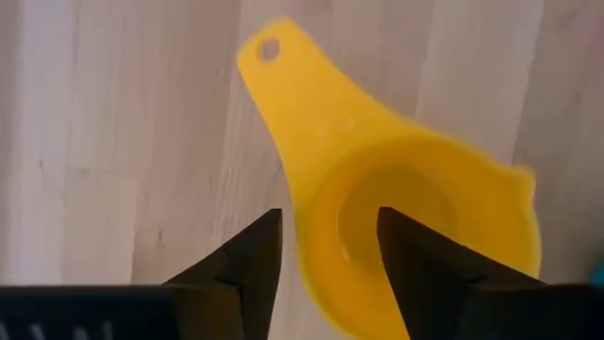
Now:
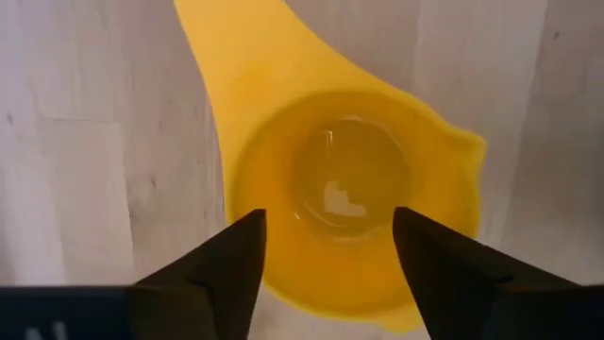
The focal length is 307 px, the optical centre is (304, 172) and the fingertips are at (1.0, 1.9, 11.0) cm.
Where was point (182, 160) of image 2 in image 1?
[191, 219]
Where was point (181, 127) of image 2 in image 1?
[195, 191]
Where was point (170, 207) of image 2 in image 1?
[172, 259]
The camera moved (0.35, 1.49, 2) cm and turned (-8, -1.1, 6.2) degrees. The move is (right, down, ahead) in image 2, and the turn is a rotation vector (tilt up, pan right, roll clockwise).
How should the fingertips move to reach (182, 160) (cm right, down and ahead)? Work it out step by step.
In image 1: (191, 219)
Lens distortion: small
With the camera's turn undone = (191, 219) rotated by (8, 1.1, -6.2) degrees = (202, 187)
Disparity in y = 187 − 160 = 27 px
Pixels from centre = 187 − 172 = 15 px
Depth = (focal length × move down − pixels from centre × move ahead) ÷ disparity = (307 × 1.49 − 15 × 2) ÷ 27 = (457.43 − 30) ÷ 27 = 427.43 ÷ 27 = 15.8 cm
Right of the camera = (x − centre x) × depth ÷ focal length = (182 − 304) × 15.8 ÷ 307 = -6.3 cm
Down from the camera = (y − centre y) × depth ÷ focal length = (160 − 172) × 15.8 ÷ 307 = -0.6 cm
From the fingertips = (right, down, depth) − fingertips = (-6.3, -0.6, 15.8) − (1.0, 1.9, 11.0) = (-7.3, -2.5, 4.8) cm
Between the fingers? no
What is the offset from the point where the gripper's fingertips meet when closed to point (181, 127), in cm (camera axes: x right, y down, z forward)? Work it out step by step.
In image 1: (195, 191)
Lens distortion: small
With the camera's turn undone = (195, 191) rotated by (8, 1.1, -6.2) degrees = (202, 159)
Disparity in y = 159 − 127 = 32 px
Pixels from centre = 159 − 172 = -13 px
Depth = (focal length × move down − pixels from centre × move ahead) ÷ disparity = (307 × 1.49 − (-13) × 2) ÷ 32 = (457.43 − (-26)) ÷ 32 = 483.43 ÷ 32 = 15.1 cm
Right of the camera = (x − centre x) × depth ÷ focal length = (181 − 304) × 15.1 ÷ 307 = -6.0 cm
Down from the camera = (y − centre y) × depth ÷ focal length = (127 − 172) × 15.1 ÷ 307 = -2.2 cm
From the fingertips = (right, down, depth) − fingertips = (-6.0, -2.2, 15.1) − (1.0, 1.9, 11.0) = (-7.0, -4.1, 4.1) cm
Between the fingers? no
